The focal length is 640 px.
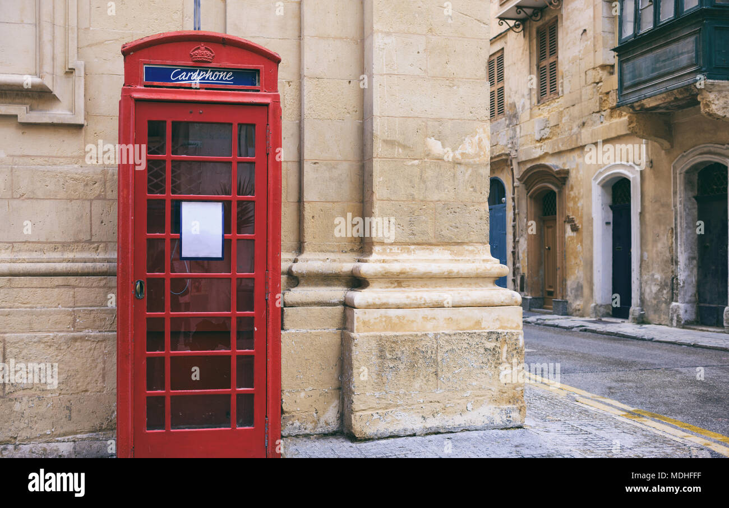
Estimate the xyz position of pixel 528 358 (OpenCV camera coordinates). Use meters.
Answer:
(2.70, 1.72, 10.59)

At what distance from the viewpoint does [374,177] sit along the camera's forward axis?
5418 millimetres

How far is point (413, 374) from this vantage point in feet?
17.3

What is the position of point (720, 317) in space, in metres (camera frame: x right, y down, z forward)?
(7.81, 1.40, 14.12)

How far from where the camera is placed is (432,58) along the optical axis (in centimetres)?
559

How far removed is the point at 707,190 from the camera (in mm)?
14602

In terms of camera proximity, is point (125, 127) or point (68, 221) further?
point (68, 221)

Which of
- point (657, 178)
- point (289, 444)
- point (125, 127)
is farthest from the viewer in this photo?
point (657, 178)

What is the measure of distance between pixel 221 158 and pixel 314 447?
2.31 meters

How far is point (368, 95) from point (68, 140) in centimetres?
249

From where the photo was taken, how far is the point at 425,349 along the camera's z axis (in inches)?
210

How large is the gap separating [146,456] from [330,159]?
2775mm

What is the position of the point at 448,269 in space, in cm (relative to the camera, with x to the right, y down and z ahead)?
(72, 13, 551)

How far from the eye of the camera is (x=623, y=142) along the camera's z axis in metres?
16.6

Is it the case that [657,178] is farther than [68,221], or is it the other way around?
[657,178]

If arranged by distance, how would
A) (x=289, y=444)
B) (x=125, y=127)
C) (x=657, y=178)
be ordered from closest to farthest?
(x=125, y=127), (x=289, y=444), (x=657, y=178)

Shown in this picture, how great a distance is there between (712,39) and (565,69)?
20.5 ft

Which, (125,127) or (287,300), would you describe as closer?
(125,127)

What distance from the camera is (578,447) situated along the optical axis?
195 inches

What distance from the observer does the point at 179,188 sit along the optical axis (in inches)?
176

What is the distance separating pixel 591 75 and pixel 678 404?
12.4m

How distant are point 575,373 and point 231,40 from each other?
6986 millimetres

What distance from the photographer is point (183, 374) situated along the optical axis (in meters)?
4.50
